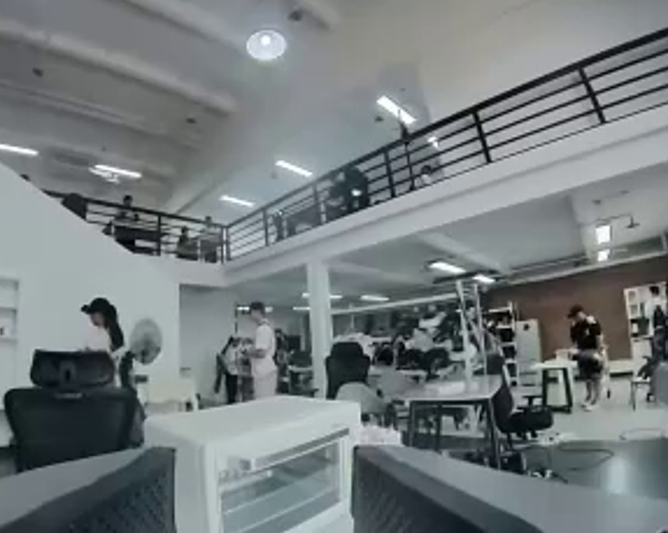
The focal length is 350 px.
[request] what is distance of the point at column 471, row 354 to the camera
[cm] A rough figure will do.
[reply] About 413 cm.
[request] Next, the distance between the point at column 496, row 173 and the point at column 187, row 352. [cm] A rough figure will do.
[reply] ~636 cm
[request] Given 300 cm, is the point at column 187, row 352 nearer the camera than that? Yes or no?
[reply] No
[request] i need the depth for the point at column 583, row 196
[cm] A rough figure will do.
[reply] Roughly 367 cm from the viewpoint.
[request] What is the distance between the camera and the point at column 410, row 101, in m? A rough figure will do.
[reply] About 6.63 m from the camera.
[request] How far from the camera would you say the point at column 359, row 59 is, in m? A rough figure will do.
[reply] I'd say 5.41 m.
